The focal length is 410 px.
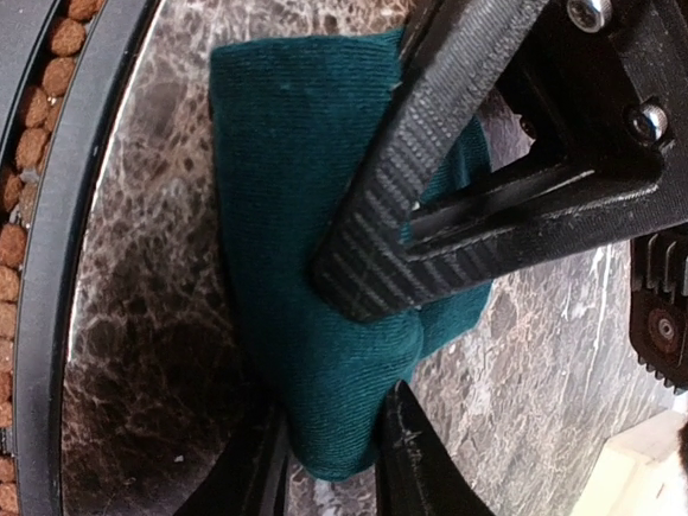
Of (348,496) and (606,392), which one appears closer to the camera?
(348,496)

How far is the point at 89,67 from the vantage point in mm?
60

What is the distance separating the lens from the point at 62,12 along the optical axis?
5.7 cm

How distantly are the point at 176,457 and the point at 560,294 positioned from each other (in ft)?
0.51

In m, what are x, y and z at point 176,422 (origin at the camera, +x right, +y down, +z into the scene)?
(-0.037, 0.037, 0.080)

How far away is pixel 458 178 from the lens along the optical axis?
9.4 cm

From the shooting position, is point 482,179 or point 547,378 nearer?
point 482,179

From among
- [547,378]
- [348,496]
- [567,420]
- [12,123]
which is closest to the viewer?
[12,123]

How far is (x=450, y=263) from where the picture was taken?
0.218 feet

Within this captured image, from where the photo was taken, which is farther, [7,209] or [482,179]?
[482,179]

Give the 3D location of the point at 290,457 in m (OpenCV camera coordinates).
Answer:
(-0.014, 0.052, 0.098)

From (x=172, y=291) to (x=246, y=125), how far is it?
0.121 feet

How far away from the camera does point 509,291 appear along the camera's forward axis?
135 mm

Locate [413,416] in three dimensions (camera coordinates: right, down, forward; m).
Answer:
(0.011, 0.026, 0.062)

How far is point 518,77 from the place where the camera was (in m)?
0.08

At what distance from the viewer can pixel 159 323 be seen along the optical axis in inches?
2.99

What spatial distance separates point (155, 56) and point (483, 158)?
0.272 ft

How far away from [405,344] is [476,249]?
24mm

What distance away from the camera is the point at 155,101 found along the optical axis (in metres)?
0.07

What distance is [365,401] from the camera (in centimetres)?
7.6

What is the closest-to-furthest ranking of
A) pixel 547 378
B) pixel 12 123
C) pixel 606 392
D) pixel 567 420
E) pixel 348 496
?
1. pixel 12 123
2. pixel 348 496
3. pixel 547 378
4. pixel 567 420
5. pixel 606 392

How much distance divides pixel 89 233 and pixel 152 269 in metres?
0.01

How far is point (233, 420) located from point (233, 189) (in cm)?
5.5
